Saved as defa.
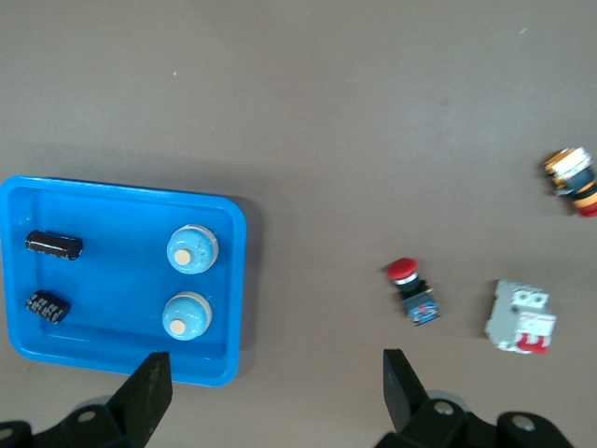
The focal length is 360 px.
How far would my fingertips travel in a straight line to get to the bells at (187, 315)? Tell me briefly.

It measures 33.6 centimetres.

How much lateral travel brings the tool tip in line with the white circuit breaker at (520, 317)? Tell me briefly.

I'd say 25.8 centimetres to the right.

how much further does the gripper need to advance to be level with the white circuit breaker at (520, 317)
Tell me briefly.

22.6 centimetres along the approach axis.

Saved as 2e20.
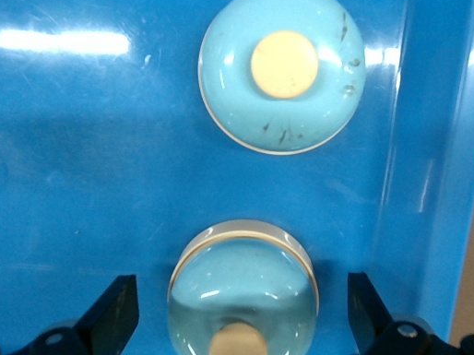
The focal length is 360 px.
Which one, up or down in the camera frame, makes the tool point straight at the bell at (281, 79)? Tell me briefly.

That's a move up.

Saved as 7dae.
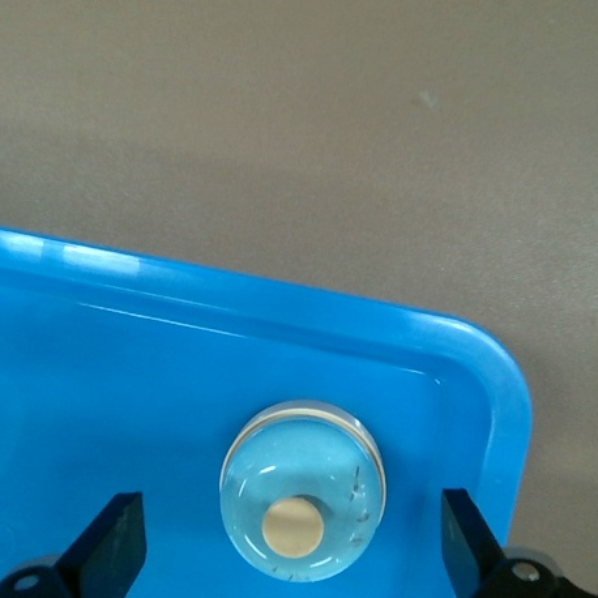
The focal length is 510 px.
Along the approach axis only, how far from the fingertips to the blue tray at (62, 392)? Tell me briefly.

4.7 centimetres forward.

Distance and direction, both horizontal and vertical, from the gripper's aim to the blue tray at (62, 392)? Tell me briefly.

The offset is 9.8 centimetres to the left and 2.3 centimetres up.

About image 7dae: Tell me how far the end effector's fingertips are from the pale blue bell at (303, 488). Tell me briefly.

The fingertips are 0.5 centimetres from the pale blue bell at (303, 488).

